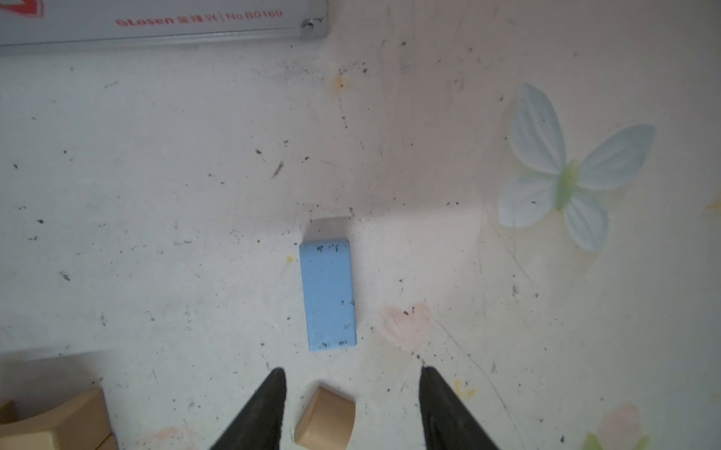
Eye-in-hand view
Query: To land on the tan half-round wooden block at (324, 430), should the blue brick at (326, 275) move up or down on screen?
Result: down
Query: Is the width of the blue brick at (326, 275) greater than 0.05 m? True or false?
Result: false
